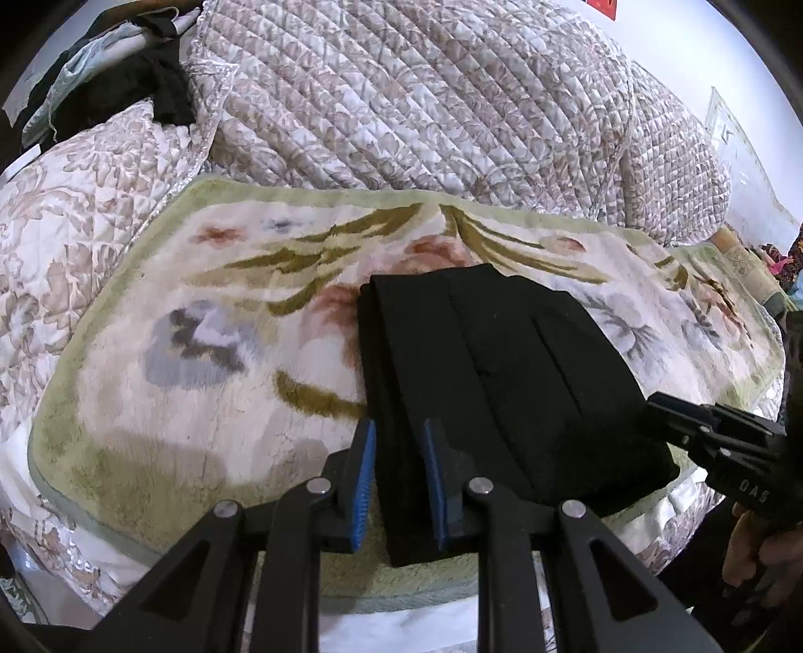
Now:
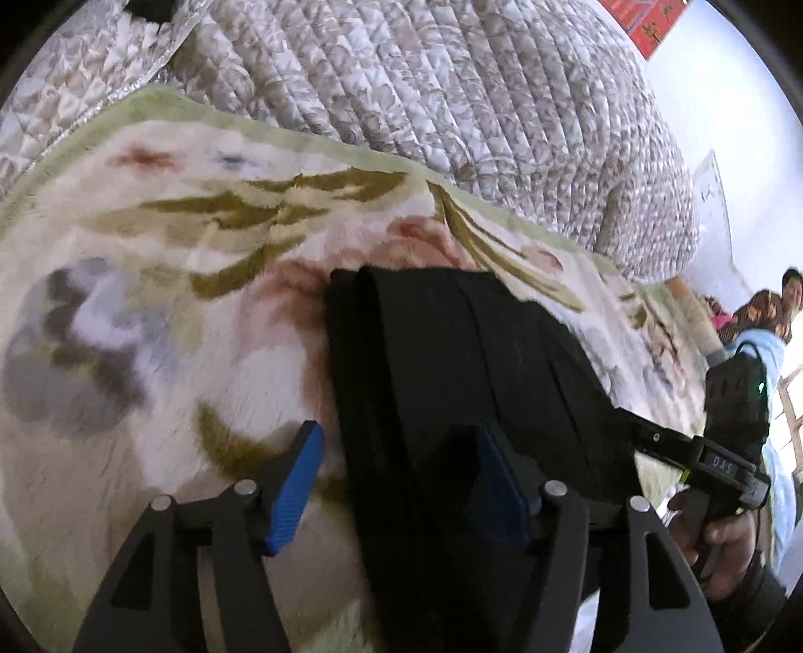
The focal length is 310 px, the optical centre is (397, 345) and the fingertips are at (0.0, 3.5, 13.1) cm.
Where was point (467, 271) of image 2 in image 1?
[465, 267]
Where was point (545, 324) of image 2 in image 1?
[532, 294]
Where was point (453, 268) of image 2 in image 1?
[455, 267]
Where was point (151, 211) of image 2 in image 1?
[233, 269]
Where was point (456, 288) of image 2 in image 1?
[442, 279]
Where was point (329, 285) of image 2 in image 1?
[359, 296]
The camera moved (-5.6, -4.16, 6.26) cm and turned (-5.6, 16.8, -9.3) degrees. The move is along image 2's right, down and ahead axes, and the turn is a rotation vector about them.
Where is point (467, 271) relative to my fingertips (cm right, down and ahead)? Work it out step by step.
Same point in image 1: (465, 267)
Lens distortion: small
Without the rotation = (465, 267) rotated by (5.6, -16.8, 9.3) degrees = (388, 241)
Parallax in x = 388 - 467 = -79 px
Pixels from centre = 388 - 397 = -9 px
Depth = (focal length * move right - pixels from centre * move ahead) / parallax = (310 * (-5.6) - (-9) * 6.26) / (-79) = (-1736 - (-56.34)) / (-79) = -1679.66 / (-79) = 21.3 cm
Right of the camera: about 5.0 cm
Down from the camera: about -5.3 cm
Offset = (right, down, depth) - fingertips = (5.0, -5.3, 21.3) - (0.0, 3.5, 13.1) = (5.0, -8.8, 8.2) cm
Would the fingertips close on that exact spot? no
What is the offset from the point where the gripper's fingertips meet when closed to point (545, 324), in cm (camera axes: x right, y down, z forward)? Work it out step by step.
Same point in image 1: (532, 294)
Lens distortion: small
Without the rotation = (532, 294) rotated by (5.6, -16.8, 9.3) degrees = (443, 282)
Parallax in x = 443 - 545 = -102 px
Pixels from centre = 443 - 397 = 46 px
Depth = (focal length * move right - pixels from centre * move ahead) / parallax = (310 * (-5.6) - 46 * 6.26) / (-102) = (-1736 - 287.96) / (-102) = -2023.96 / (-102) = 19.8 cm
Right of the camera: about 10.3 cm
Down from the camera: about -1.5 cm
Offset = (right, down, depth) - fingertips = (10.3, -1.5, 19.8) - (0.0, 3.5, 13.1) = (10.3, -5.0, 6.7) cm
Would the fingertips close on that exact spot? no
